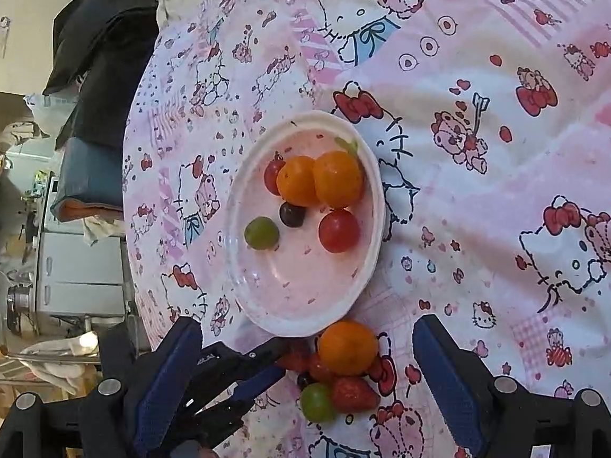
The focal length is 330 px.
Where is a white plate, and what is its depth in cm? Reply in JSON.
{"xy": [240, 262], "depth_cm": 34.0}
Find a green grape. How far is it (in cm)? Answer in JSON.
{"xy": [318, 403], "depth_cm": 22.7}
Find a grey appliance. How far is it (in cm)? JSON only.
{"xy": [76, 273], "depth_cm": 213.2}
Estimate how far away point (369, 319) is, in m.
0.239
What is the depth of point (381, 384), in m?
0.218
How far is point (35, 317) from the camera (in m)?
1.795
